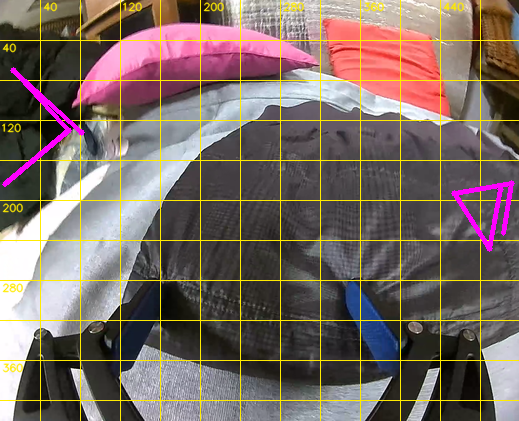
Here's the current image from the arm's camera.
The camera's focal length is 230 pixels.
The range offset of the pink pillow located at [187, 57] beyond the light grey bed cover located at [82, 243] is 6.6 cm.
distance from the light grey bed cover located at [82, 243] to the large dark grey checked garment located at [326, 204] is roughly 26.8 cm
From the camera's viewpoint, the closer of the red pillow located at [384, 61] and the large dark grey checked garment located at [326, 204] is the large dark grey checked garment.
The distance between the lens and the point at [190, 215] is 14.1 cm.
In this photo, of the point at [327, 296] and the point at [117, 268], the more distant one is the point at [117, 268].
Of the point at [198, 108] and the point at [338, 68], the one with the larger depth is the point at [338, 68].
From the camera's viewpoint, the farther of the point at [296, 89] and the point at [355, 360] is the point at [296, 89].
